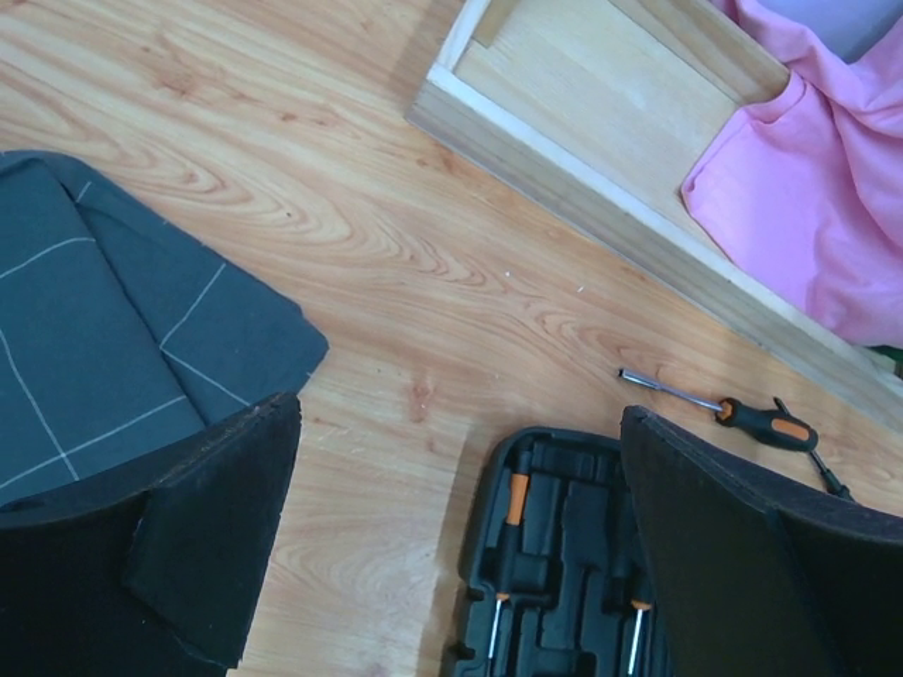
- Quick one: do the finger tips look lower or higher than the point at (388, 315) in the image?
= Lower
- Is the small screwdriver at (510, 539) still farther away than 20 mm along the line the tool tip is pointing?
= Yes
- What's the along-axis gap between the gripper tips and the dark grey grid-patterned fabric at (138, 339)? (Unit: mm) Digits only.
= 106
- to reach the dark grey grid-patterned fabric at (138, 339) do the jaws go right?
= No
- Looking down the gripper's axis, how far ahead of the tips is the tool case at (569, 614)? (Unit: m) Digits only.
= 0.014
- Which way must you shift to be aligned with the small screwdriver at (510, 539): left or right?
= right
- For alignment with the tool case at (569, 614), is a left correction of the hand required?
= No
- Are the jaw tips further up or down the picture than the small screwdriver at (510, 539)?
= Up
